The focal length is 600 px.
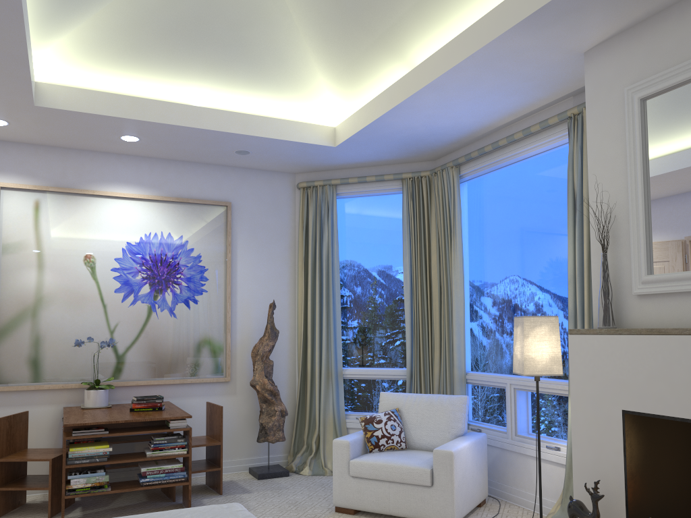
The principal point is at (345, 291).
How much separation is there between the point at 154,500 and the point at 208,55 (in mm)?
2970

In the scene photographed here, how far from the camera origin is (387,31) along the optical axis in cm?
348

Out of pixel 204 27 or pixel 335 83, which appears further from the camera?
pixel 335 83

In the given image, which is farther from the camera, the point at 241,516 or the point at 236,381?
the point at 236,381

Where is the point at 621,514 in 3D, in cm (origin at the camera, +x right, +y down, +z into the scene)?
(120, 97, 259)

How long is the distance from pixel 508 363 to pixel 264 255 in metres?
2.18

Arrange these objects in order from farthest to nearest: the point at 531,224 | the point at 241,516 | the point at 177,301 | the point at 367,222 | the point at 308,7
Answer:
the point at 367,222 → the point at 177,301 → the point at 531,224 → the point at 308,7 → the point at 241,516

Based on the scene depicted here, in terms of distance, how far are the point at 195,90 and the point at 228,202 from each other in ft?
3.53

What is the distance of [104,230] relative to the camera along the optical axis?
14.7ft

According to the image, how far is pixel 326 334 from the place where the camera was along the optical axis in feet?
16.2

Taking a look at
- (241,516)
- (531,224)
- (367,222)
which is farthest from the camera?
(367,222)

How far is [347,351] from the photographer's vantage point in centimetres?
504

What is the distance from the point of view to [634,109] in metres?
2.65

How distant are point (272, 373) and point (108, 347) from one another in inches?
49.5

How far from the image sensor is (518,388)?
3907 millimetres

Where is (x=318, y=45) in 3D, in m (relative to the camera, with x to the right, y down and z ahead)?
(-0.18, -1.61, 3.91)

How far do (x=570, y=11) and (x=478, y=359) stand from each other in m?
2.50

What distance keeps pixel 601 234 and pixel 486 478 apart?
6.06 ft

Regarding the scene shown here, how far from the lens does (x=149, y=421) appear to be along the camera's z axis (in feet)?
12.8

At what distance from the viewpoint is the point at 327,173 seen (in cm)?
511

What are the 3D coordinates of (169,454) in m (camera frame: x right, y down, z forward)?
(-1.10, 1.02, 3.75)

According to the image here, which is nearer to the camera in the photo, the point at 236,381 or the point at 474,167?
the point at 474,167

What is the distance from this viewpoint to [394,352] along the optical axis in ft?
16.1
